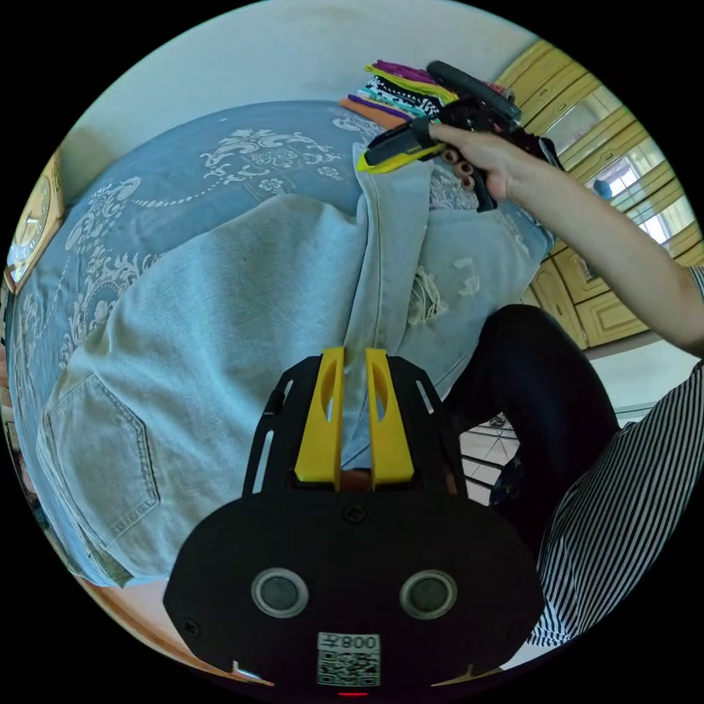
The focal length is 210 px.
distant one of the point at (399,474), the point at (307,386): The point at (307,386).
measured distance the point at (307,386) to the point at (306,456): 0.04 metres.
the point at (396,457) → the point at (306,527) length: 0.04 metres.
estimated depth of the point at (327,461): 0.07 metres.
